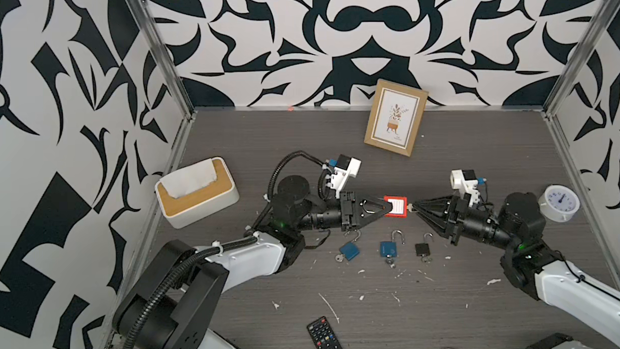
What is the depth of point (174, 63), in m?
1.150
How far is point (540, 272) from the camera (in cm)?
60.8
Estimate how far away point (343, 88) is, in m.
1.227
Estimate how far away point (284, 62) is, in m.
1.144
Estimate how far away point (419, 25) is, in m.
1.065
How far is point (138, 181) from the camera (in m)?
1.019
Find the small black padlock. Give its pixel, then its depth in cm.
(422, 249), 93.7 cm
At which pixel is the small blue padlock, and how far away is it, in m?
(388, 248), 0.932 m
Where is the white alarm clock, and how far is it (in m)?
(558, 202), 1.000 m
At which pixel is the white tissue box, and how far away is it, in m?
(193, 194), 0.975 m
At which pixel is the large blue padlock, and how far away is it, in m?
(350, 249), 0.938 m
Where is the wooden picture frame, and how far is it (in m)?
(396, 113), 1.090 m
